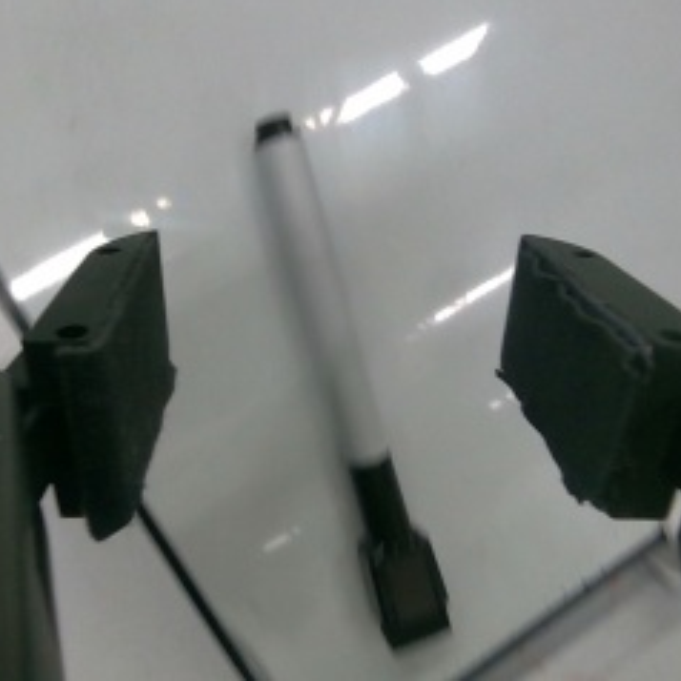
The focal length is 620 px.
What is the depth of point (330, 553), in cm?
14.3
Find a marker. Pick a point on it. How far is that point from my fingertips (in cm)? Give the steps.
Where the fingertips would meet: pixel (328, 311), depth ≈ 10.8 cm
Marker: pixel (396, 547), depth ≈ 14.2 cm
Ahead = object depth - fingertip depth = 14.2 - 10.8 = 3.4 cm
Right of the fingertips ≈ 1.7 cm
Down from the fingertips ≈ 5.3 cm
Total distance = √(ahead² + right² + down²) = √(3.4² + 1.7² + 5.3²) = 6.5 cm
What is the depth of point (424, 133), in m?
0.144
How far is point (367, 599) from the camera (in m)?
0.145
